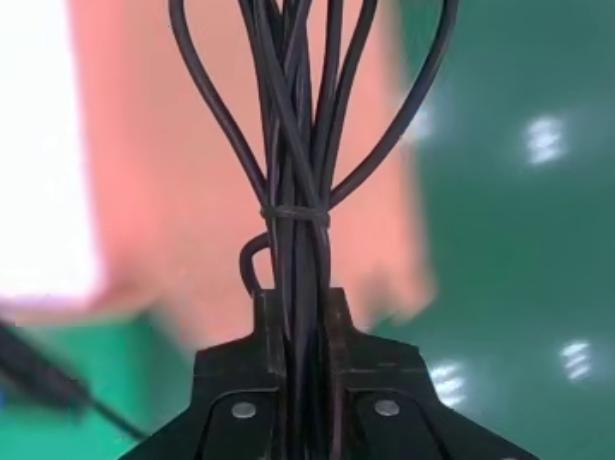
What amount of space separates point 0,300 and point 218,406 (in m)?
0.329

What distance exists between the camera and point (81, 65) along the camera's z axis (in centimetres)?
47.1

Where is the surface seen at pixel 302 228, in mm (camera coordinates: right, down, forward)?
(-1, 0, 141)

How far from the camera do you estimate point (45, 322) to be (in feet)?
1.384

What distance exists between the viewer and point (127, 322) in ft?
1.551

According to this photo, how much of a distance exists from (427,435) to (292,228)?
49mm

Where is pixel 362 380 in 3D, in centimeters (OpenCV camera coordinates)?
(0.9, 2.5, 12.4)

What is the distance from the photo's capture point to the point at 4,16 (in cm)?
44.1

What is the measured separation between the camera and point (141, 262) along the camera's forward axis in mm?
454

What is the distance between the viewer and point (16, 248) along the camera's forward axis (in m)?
0.417

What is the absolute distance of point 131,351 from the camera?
0.469m

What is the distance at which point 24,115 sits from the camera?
1.436 ft

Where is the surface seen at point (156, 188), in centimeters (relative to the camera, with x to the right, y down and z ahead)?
(-9.3, -2.5, 45.7)

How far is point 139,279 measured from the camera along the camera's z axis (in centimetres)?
45.4
